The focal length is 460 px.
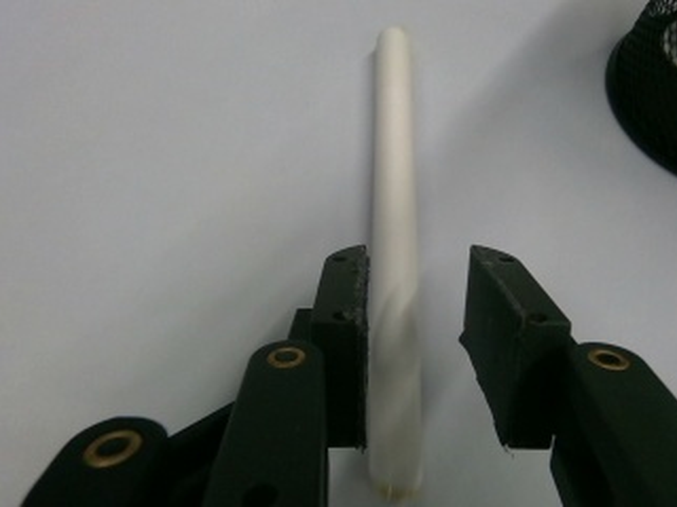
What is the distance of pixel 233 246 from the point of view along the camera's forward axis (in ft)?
0.465

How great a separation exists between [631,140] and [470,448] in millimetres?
119

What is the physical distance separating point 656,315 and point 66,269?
17.4cm

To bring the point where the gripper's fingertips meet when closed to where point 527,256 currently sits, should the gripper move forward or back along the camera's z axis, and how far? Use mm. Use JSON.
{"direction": "forward", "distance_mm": 24}

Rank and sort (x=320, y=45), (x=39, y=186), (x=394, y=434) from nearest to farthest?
(x=394, y=434) < (x=39, y=186) < (x=320, y=45)

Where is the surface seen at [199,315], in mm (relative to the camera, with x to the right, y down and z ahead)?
(-39, 18, 134)

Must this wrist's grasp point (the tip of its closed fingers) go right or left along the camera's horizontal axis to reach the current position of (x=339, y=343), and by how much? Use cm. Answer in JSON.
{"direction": "left", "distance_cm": 1.9}

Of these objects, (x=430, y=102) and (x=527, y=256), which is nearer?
(x=527, y=256)

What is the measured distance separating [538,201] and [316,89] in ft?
0.283

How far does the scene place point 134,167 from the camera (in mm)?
154

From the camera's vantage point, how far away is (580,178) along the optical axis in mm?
147

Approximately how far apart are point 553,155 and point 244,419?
137 millimetres

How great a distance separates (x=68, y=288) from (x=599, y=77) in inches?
7.58

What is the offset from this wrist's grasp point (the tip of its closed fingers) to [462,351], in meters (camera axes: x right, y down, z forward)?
(0.015, 0.020, 0.014)

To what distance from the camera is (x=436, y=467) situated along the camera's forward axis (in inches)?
4.47

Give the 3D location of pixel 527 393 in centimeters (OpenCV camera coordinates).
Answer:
(3.1, 2.3, 7.3)

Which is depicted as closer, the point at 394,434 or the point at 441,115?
the point at 394,434

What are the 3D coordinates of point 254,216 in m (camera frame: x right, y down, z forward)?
(-0.026, -0.011, 0.145)

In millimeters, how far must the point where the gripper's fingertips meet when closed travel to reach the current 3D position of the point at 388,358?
22

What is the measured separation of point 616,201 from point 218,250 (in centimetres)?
12.8

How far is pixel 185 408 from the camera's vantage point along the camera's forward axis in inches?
4.89

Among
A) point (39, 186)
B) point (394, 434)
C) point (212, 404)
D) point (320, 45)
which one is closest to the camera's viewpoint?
point (394, 434)

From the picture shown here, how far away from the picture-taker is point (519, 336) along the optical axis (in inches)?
2.81

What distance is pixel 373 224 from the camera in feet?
0.435

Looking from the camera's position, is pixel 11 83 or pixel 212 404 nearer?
pixel 212 404

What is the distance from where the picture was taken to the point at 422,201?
146mm

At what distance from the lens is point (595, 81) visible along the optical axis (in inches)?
6.41
